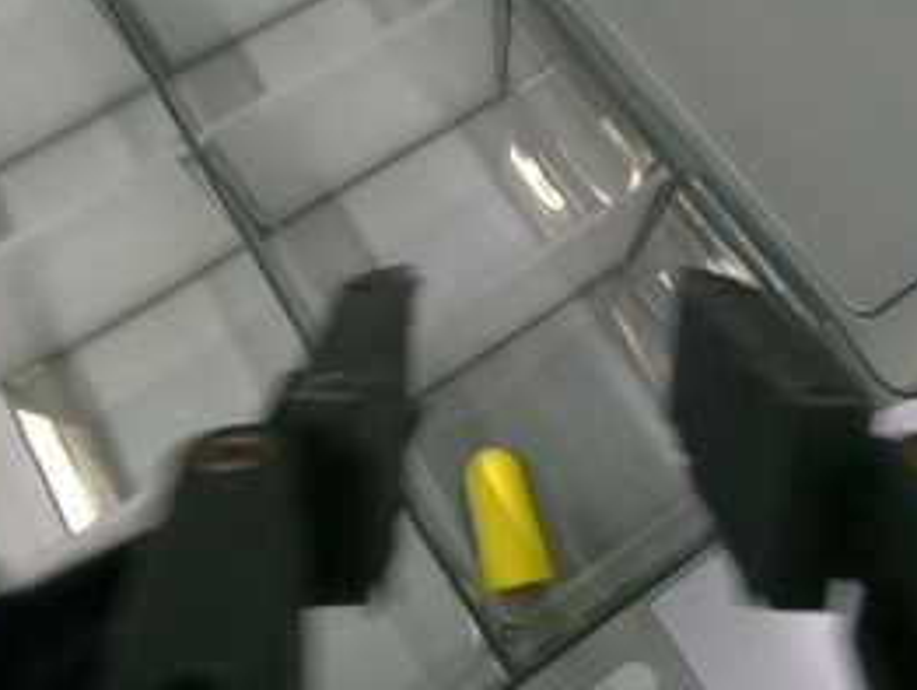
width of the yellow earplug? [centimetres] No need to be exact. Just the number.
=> 1
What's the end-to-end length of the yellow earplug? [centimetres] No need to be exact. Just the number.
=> 2
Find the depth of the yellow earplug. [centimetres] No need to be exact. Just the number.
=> 13
